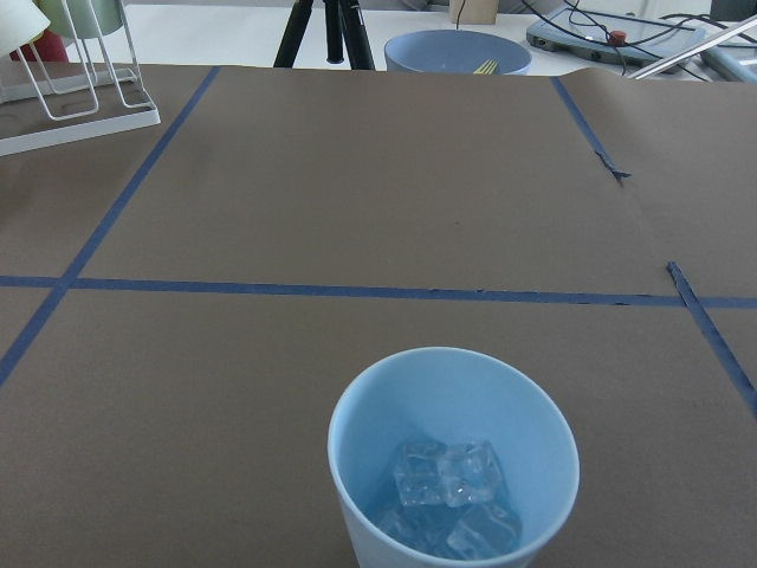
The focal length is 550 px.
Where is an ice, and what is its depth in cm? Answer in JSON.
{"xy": [468, 468], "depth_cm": 22.0}
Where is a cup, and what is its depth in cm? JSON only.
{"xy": [451, 395], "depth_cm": 21.6}
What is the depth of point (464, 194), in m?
0.446
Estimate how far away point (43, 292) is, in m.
0.345
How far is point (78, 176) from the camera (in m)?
0.454
